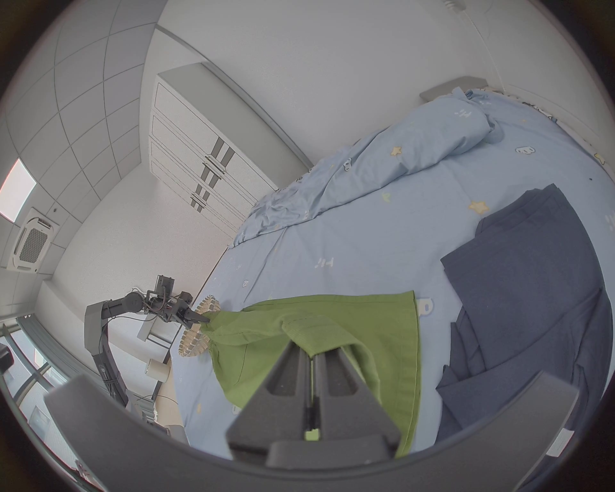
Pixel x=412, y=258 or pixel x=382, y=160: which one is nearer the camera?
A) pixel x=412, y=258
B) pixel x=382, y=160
A) pixel x=412, y=258
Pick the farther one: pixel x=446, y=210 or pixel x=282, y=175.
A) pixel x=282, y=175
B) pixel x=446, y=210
A) pixel x=282, y=175
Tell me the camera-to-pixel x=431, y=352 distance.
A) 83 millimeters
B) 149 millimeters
B) 149 millimeters
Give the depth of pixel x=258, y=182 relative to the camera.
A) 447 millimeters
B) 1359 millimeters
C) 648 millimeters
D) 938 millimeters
B) 1359 millimeters
